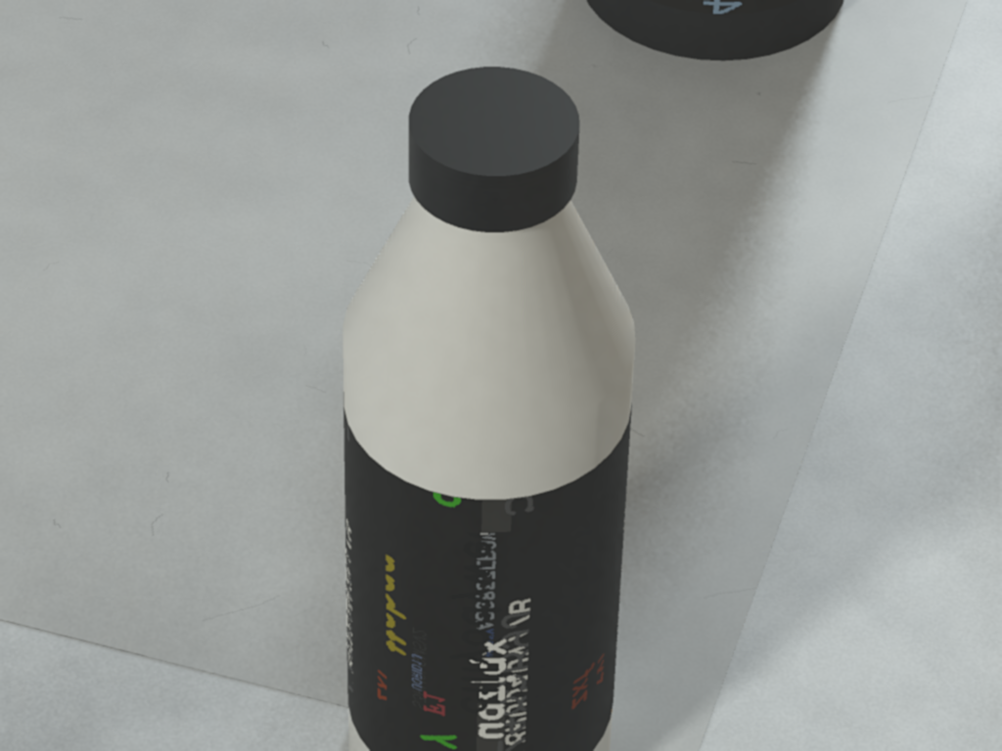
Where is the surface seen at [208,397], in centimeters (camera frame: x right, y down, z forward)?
(-6.6, 0.5, 81.8)

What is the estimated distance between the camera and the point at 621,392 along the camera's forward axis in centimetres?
66.0

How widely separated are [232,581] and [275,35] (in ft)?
0.619

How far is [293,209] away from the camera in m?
0.865

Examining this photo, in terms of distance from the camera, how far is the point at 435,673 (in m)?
0.692

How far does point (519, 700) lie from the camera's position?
2.286ft

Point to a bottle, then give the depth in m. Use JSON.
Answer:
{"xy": [486, 439], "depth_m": 0.647}

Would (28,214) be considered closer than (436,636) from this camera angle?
No

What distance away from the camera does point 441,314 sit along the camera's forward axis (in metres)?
0.640

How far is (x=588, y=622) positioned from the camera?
69.3 centimetres

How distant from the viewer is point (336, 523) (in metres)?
0.790

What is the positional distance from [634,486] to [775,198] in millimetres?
105

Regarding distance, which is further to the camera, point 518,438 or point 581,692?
point 581,692

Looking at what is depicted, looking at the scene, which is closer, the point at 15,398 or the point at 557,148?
the point at 557,148

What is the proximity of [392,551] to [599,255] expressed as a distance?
0.228ft

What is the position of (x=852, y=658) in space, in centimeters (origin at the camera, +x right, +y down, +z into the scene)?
(7.5, 6.0, 76.4)

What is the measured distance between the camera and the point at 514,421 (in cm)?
64.5

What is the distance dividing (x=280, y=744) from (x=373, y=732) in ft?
0.110
